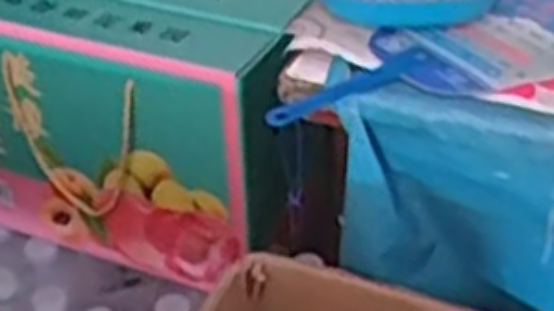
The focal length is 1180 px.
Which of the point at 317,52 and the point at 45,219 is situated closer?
the point at 317,52

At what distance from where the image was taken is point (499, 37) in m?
0.786

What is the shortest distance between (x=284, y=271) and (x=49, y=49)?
0.293 meters

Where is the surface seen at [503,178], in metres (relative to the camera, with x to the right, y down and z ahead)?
(0.141, 0.014, 0.738)

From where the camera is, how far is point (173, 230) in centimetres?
102.9

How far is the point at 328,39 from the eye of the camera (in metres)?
0.790

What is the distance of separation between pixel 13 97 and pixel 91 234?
0.475 feet

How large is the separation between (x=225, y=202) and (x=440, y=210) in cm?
24.4

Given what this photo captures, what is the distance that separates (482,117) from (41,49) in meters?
0.406

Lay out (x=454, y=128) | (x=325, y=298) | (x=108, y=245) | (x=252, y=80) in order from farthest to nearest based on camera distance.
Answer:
1. (x=108, y=245)
2. (x=252, y=80)
3. (x=325, y=298)
4. (x=454, y=128)

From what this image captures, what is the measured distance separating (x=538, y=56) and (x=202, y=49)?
287mm

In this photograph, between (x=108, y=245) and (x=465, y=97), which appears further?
(x=108, y=245)

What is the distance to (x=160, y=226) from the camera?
1033 mm

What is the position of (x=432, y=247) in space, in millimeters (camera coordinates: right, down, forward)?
(109, 64, 826)

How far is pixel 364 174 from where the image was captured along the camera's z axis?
793 mm

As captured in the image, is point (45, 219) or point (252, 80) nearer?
point (252, 80)

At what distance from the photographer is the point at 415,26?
791 millimetres

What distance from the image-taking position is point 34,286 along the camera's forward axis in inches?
42.83

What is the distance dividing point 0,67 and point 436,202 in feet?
1.397

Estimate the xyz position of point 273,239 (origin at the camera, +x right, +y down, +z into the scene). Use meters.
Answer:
(-0.003, 0.072, 1.013)

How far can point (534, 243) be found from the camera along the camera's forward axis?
2.512ft

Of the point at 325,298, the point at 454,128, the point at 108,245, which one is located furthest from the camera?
the point at 108,245

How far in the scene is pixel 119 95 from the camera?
0.966 m
